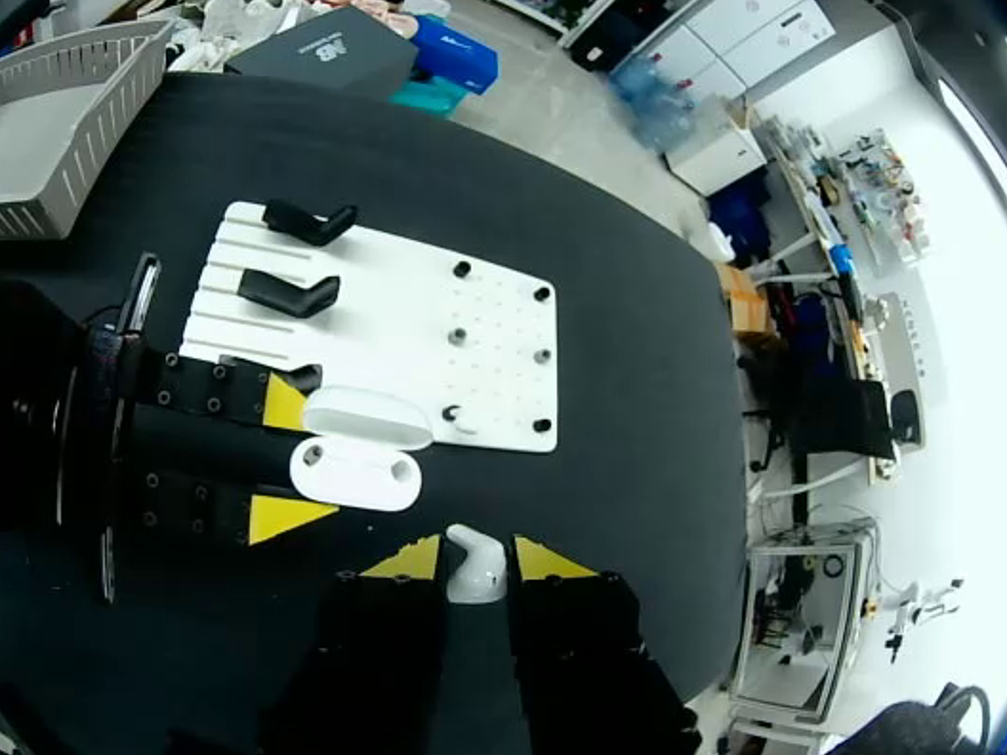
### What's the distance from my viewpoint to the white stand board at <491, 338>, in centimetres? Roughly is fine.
approximately 33 cm

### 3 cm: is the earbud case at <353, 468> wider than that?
yes

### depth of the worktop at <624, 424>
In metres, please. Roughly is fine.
approximately 0.39 m

